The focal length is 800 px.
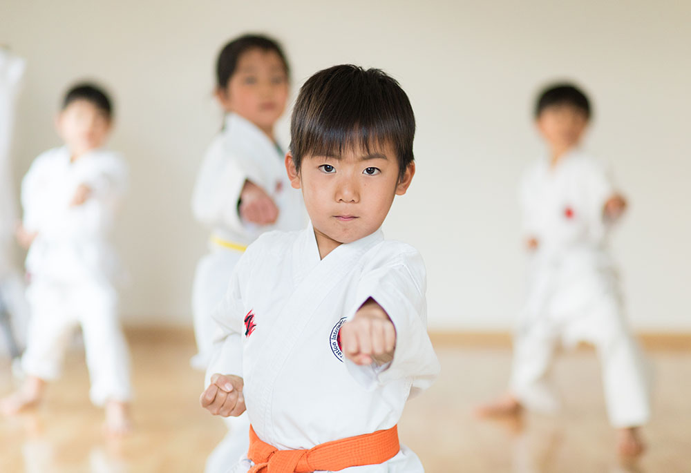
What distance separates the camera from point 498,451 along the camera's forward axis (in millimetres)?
3002

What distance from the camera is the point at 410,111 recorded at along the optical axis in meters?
1.19

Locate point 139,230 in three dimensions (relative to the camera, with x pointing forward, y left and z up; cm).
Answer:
(516, 133, 4)

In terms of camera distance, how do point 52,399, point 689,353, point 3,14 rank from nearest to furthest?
point 3,14, point 52,399, point 689,353

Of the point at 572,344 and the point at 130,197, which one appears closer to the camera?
the point at 572,344

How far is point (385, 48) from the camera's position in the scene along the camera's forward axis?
5105mm

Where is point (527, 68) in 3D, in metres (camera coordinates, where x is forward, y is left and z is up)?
(5.16, -1.17, 1.09)

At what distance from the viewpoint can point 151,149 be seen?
5105mm

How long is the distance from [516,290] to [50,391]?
2863 mm

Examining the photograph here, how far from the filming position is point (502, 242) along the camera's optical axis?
5.16 meters

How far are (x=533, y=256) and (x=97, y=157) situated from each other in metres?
2.04

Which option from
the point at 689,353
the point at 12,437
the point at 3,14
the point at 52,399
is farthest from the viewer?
the point at 689,353

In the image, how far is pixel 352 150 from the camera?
1.14m

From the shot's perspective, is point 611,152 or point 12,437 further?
point 611,152

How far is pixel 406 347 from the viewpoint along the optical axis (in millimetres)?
1055

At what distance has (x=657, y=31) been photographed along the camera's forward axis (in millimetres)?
5090

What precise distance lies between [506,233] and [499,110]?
2.61ft

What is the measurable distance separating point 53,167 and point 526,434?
7.89ft

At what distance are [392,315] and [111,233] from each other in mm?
4399

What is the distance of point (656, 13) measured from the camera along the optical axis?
16.7ft

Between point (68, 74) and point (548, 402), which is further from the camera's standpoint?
point (68, 74)

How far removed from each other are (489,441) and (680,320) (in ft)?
8.30

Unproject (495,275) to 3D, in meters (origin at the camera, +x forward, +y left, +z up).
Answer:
(5.16, -0.96, -0.25)
